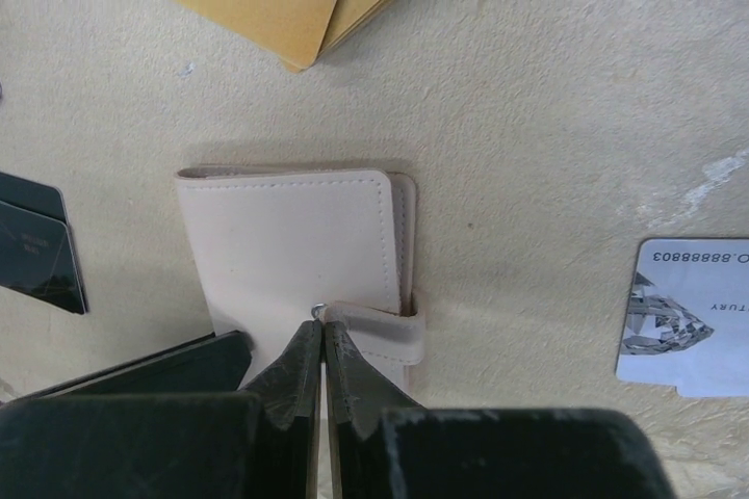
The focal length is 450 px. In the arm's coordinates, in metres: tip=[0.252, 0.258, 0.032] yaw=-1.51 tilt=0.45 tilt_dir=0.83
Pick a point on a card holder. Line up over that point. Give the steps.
Card holder: pixel (302, 234)
Spot straight below the gripper: (346, 296)
Offset right in the picture ≈ -0.011 m
Offset up in the picture ≈ 0.030 m
Picture right, in the arm's axes = (cos(yaw), sin(yaw)) = (cos(-1.51), sin(-1.51)) = (0.061, -0.998)
Picture up, in the arm's axes = (-sin(yaw), cos(yaw)) = (0.998, 0.061)
Move = offset right × picture right + offset up × picture up = -0.011 × (0.061, -0.998) + 0.030 × (0.998, 0.061) = (0.029, 0.013) m
Goal = tip + move = (0.252, 0.258) + (0.029, 0.013) = (0.281, 0.271) m
Length of the move = √(0.029² + 0.013²) = 0.032 m
Lined up to begin with (within 0.02 m)? 0.032 ≥ 0.02, so no
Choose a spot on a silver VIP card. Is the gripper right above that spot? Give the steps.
Silver VIP card: pixel (691, 345)
Spot straight below the gripper: (346, 296)
Offset right in the picture ≈ 0.110 m
Offset up in the picture ≈ 0.004 m
Picture right, in the arm's axes = (cos(yaw), sin(yaw)) = (cos(-1.51), sin(-1.51)) = (0.061, -0.998)
Picture up, in the arm's axes = (-sin(yaw), cos(yaw)) = (0.998, 0.061)
Move = offset right × picture right + offset up × picture up = 0.110 × (0.061, -0.998) + 0.004 × (0.998, 0.061) = (0.011, -0.110) m
Goal = tip + move = (0.252, 0.258) + (0.011, -0.110) = (0.263, 0.148) m
Length of the move = √(0.011² + (-0.110)²) = 0.111 m
Lined up (within 0.02 m)? 0.111 ≥ 0.02, so no
